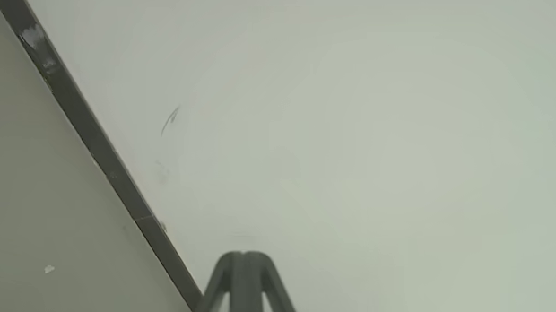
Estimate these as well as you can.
**Determine whether pixel [412, 229] is positioned at a distance of less than 40 centimetres from the camera. Reply YES or NO.**
NO

**Are the camera and pixel [370, 271] separated by more than 60 centimetres? Reply YES or NO.**
YES

**Depth-wise, pixel [104, 20] or pixel [359, 306]: which comes first?**
pixel [104, 20]

**Checking: how far is pixel [394, 25] from pixel [370, 271] in cm? Round it. Write numbers in words.**
forty-three centimetres

**Is pixel [394, 25] farther from the camera than pixel [447, 254], or is it the other way around?**
pixel [447, 254]

**How far is pixel [284, 149] from where the picture was taken in cm? Round it. Write numbers in words.**
seventy-two centimetres

**Quick check: how far is pixel [359, 306] from pixel [412, 229] in cm? Round it. Write numbers in words.**
twenty centimetres

